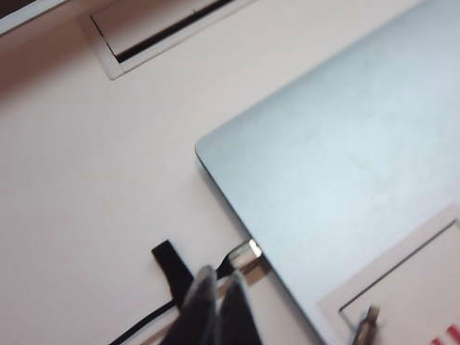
The plug located at [365, 329] is located 5.1 in from the end effector's fingertips.
